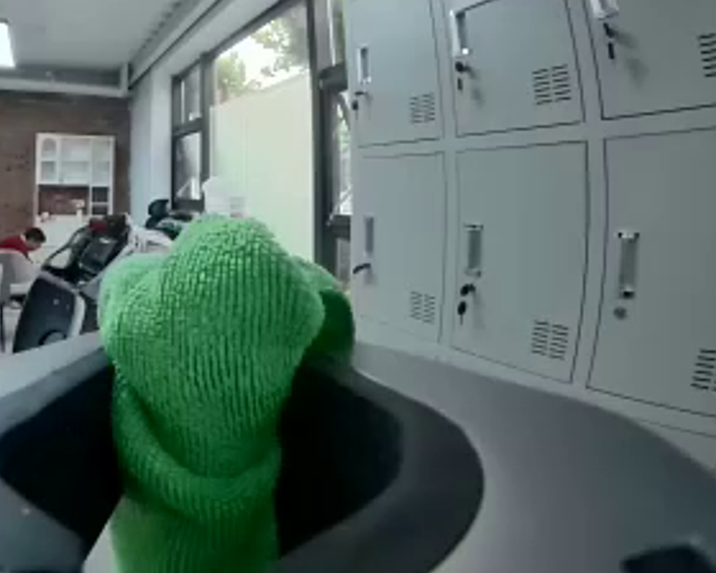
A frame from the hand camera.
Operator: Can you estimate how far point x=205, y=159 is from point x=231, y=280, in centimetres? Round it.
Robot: 358
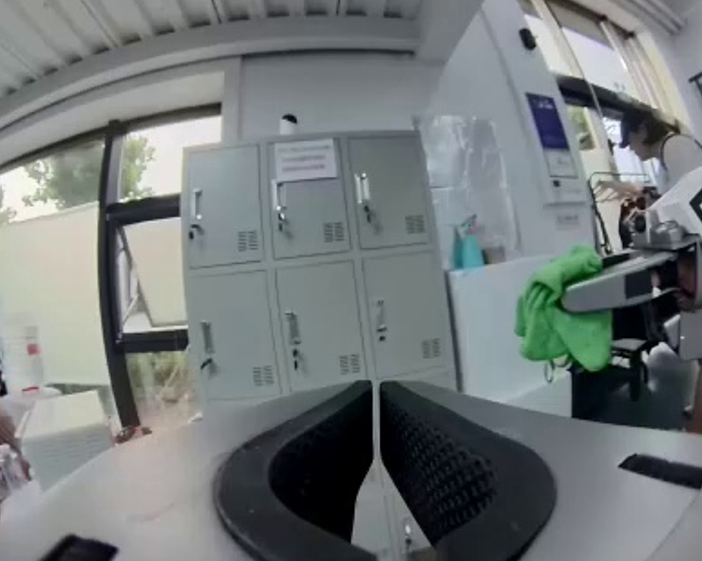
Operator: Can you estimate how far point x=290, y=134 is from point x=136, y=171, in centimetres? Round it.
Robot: 150
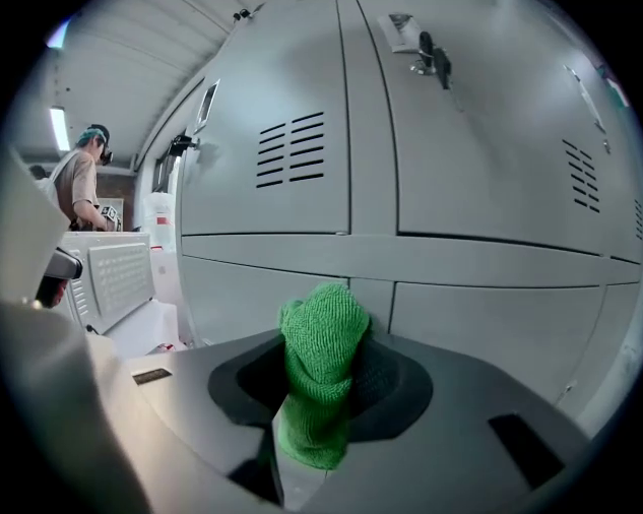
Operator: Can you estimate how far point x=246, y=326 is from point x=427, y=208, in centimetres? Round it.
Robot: 19
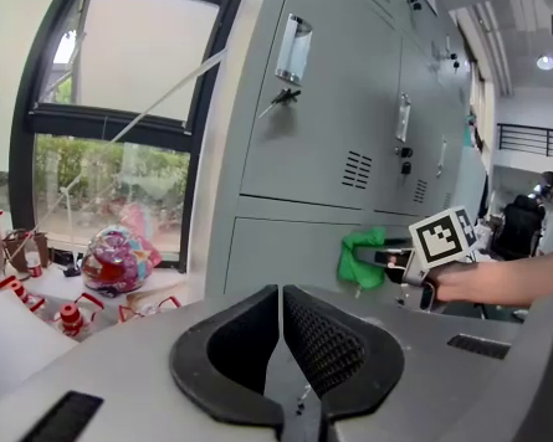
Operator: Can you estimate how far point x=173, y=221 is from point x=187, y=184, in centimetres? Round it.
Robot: 24
